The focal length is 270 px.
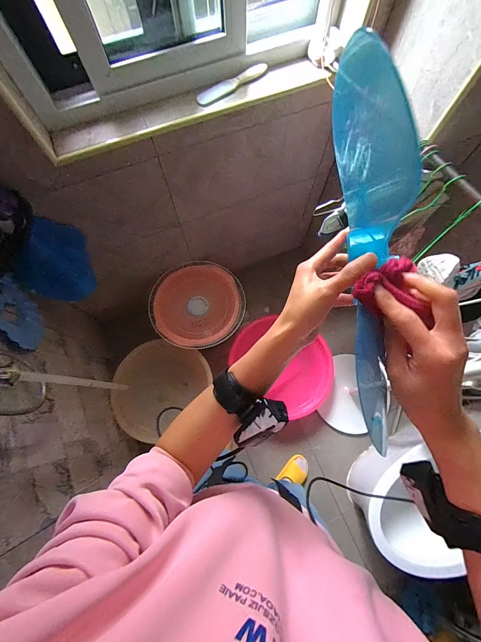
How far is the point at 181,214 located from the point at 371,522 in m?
1.30

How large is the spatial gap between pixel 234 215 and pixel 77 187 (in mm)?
592

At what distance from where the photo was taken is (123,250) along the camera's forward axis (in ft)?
3.50

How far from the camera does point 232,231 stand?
124.1 centimetres

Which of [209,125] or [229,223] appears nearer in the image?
[209,125]

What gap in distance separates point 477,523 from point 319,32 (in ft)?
3.60

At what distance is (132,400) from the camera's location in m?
1.30

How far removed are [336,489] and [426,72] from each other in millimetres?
1505

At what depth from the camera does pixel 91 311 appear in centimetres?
115.4

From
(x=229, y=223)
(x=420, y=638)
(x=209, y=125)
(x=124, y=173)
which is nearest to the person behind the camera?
(x=420, y=638)

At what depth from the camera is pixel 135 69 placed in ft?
2.27

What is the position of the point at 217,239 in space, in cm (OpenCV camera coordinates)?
(-10.5, -37.7, 125.6)

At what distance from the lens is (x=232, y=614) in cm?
19.5

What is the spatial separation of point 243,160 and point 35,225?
2.231 feet

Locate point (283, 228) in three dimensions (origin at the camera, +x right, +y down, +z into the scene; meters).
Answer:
(0.206, -0.437, 1.281)

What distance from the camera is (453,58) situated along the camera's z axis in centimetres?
59.7

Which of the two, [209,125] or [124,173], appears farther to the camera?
[124,173]

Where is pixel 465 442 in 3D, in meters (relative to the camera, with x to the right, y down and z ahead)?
(0.207, 0.112, 0.249)

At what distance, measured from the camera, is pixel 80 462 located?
85.8cm

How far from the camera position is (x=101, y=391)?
3.573ft

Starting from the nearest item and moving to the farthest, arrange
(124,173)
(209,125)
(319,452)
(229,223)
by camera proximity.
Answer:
1. (209,125)
2. (124,173)
3. (229,223)
4. (319,452)

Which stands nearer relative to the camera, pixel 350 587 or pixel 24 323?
pixel 350 587

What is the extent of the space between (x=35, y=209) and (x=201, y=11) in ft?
2.12
